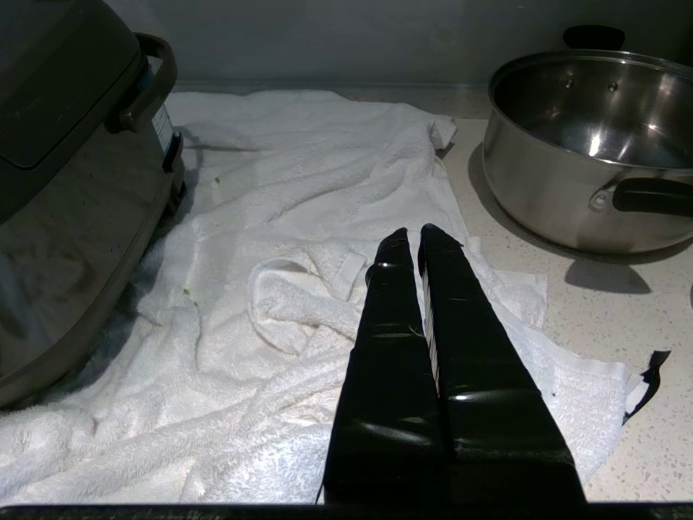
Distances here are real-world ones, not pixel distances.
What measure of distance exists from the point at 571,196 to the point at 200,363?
1.099 ft

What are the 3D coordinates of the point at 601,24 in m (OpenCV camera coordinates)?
(0.317, -0.293, 0.545)

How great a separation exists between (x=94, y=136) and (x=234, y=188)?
18.4 centimetres

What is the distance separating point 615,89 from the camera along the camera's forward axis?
0.501m

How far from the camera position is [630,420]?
0.314 meters

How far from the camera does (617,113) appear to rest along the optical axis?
1.653ft

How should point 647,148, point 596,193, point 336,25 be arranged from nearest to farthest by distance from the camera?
point 596,193 → point 647,148 → point 336,25

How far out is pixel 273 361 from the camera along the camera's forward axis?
35.1cm

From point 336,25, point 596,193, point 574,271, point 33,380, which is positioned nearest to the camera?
point 33,380

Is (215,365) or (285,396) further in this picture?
(215,365)

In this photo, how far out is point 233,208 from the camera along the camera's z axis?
1.576 feet

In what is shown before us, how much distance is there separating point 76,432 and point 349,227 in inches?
10.89

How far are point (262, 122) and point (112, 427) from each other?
40.7 centimetres

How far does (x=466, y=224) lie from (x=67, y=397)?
1.224ft

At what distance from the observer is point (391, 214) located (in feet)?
1.574

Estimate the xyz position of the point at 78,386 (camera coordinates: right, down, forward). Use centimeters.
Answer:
(-19.6, 9.3, 35.2)

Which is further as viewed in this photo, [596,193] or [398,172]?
[398,172]

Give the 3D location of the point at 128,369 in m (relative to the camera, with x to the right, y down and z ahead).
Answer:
(-0.162, 0.082, 0.356)

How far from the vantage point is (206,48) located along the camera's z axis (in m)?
0.653

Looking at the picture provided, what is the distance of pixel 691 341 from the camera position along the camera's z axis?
14.15 inches

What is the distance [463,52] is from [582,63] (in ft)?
0.513

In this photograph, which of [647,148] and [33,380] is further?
[647,148]

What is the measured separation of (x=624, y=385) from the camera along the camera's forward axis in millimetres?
321
